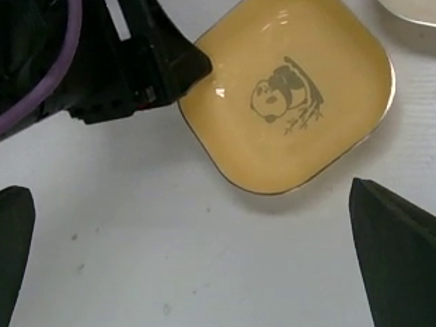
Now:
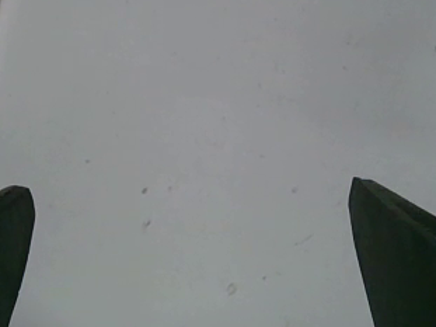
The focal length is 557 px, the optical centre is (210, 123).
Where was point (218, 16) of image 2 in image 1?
hidden
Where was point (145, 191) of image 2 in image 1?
[74, 237]
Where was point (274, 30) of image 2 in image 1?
hidden
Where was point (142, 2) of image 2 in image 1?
hidden
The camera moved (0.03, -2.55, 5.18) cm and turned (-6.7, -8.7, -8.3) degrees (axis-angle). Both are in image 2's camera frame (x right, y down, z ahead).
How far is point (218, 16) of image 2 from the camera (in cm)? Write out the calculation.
In image 1: hidden, so can't triangulate
Estimated depth ~ 44.2 cm
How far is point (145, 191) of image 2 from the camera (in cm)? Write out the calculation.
In image 1: (74, 237)
Lens distortion: small
Without the rotation = (74, 237) rotated by (6.7, 8.7, 8.3) degrees = (153, 155)
Parallax in y = 155 - 191 = -36 px
Pixels from centre = 155 - 123 = 32 px
Depth = (focal length * move down - pixels from centre * move ahead) / parallax = (557 * (-2.55) - 32 * 5.18) / (-36) = (-1420.35 - 165.76) / (-36) = -1586.11 / (-36) = 44.1 cm
